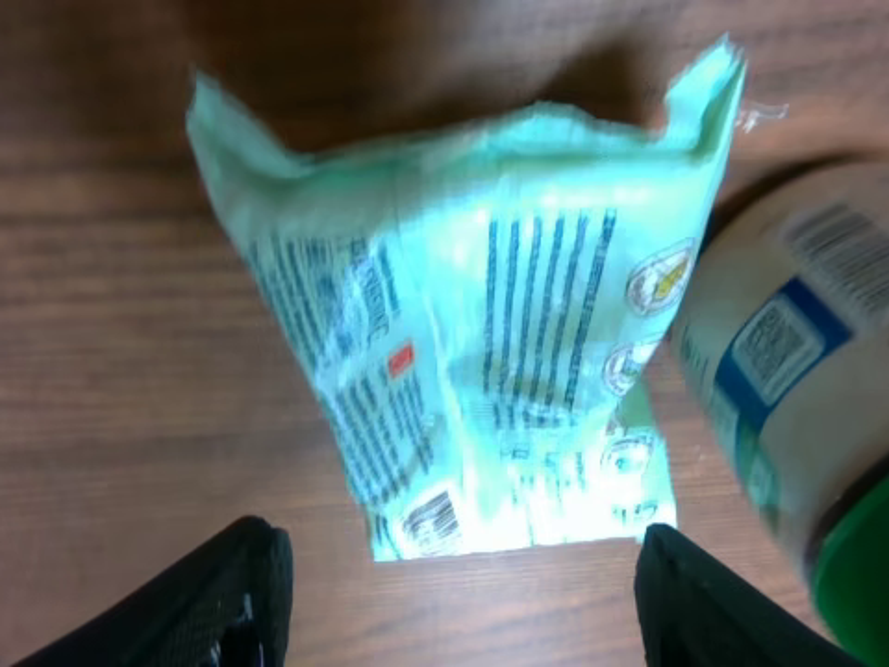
How much lateral travel brings the tool tip in line with the barcode at (873, 267)? Answer in a sentence.
=> Measured sideways from the fingers, the position of the barcode at (873, 267) is 6.5 centimetres to the right.
How much farther forward along the approach axis is the barcode at (873, 267) than the fingertips? Answer in a sentence.
=> Only counting the approach direction, the barcode at (873, 267) is forward of the fingertip plane by 1.9 centimetres.
Work out whether, in its camera frame, the gripper shifts up or down to point straight at the barcode at (873, 267). Answer in a sentence.
=> In the gripper's camera frame, the direction toward the barcode at (873, 267) is up.
